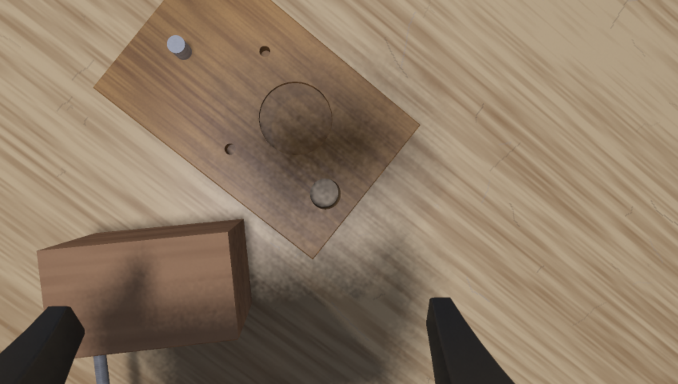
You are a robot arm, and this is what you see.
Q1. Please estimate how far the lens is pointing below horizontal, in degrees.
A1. 85 deg

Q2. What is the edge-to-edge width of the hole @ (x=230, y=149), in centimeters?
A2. 0.5 centimeters

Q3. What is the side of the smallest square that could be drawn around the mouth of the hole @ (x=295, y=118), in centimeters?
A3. 3.1 centimeters

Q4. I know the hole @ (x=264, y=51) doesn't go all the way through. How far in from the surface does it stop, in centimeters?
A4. 0.8 centimeters

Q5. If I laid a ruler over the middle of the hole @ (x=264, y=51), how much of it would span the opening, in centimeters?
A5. 0.5 centimeters

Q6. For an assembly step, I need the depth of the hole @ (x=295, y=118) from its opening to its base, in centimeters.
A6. 0.3 centimeters

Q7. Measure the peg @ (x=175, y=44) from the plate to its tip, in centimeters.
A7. 1.2 centimeters

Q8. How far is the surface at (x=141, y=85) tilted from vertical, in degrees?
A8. 90 deg

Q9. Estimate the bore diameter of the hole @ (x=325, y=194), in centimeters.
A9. 1.3 centimeters

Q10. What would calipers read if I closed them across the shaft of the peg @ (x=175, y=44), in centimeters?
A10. 0.7 centimeters

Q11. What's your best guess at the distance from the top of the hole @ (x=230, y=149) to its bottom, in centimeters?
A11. 0.8 centimeters

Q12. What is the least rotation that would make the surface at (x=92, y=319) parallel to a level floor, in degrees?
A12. 0 deg

